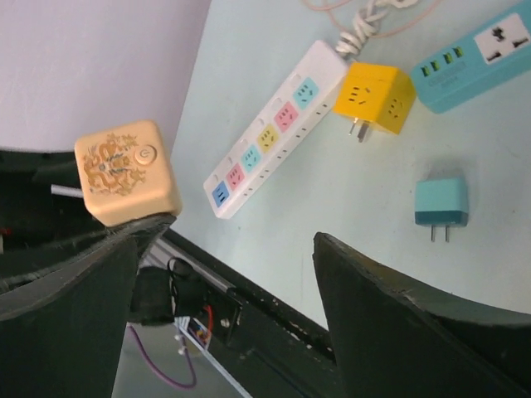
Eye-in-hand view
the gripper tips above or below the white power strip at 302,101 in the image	below
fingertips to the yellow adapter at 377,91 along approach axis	24 centimetres
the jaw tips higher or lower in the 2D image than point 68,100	lower
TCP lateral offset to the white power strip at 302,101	right by 10 centimetres
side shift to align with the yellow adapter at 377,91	right by 16 centimetres
